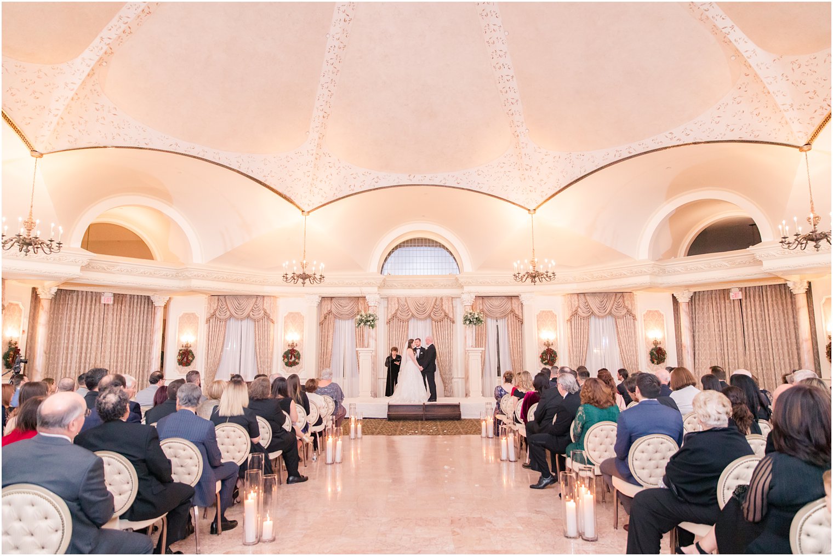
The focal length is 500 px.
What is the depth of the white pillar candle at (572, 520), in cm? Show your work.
Edge pixels: (570, 497), (571, 538)
True size ≈ 37.4 cm
Size in pixels = √((571 - 570)² + (538 - 497)²) = 41 px
Depth = focal length × true size / size in pixels = 500 × 37.4 / 41 = 456.1 cm
